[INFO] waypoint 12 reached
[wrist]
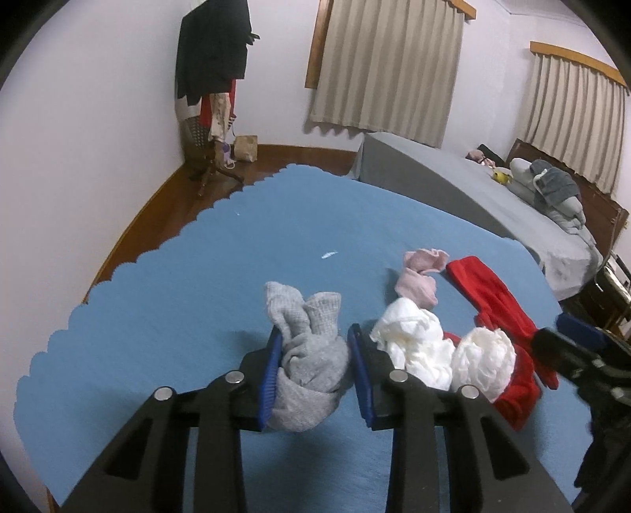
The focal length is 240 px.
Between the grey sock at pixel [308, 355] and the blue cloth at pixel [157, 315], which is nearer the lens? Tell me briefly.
Closer: the grey sock
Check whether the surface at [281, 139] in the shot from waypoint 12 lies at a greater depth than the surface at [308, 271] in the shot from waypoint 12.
Yep.
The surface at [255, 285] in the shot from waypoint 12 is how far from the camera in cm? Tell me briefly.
I'd say 20.7 centimetres.
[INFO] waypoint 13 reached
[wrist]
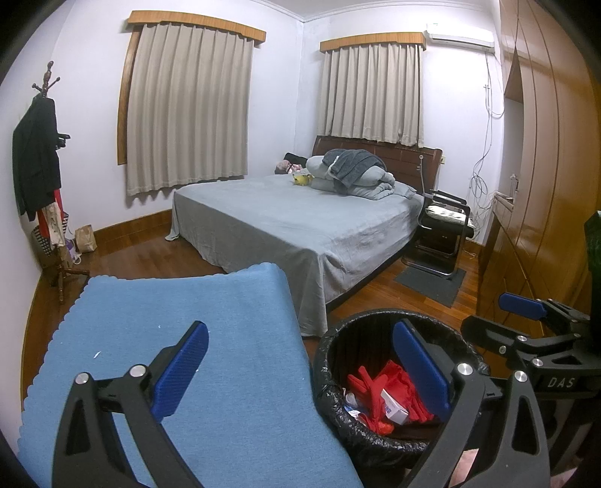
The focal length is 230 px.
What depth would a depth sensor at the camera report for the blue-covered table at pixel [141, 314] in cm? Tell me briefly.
The depth is 40.5 centimetres.
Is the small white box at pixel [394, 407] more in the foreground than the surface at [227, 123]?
Yep.
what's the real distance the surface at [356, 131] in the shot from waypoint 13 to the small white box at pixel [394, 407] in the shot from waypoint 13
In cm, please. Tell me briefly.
I'd say 280.6 centimetres.
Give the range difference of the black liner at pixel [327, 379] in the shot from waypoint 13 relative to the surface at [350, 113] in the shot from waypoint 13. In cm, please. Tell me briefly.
Roughly -206.8 centimetres.
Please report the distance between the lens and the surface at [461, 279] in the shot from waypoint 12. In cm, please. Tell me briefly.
Roughly 24.1 centimetres.
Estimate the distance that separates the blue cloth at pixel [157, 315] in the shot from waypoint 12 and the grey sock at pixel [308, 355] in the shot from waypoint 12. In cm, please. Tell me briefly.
14.2 centimetres
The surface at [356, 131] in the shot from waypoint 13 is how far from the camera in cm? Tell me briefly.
I'd say 244.7 centimetres.
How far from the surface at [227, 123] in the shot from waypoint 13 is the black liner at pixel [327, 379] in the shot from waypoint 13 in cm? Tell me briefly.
Around 275.2 centimetres.
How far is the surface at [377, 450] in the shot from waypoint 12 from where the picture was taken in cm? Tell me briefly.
The depth is 11.2 centimetres.
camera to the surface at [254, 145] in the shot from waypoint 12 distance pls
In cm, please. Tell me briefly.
Estimated at 194.5 centimetres.
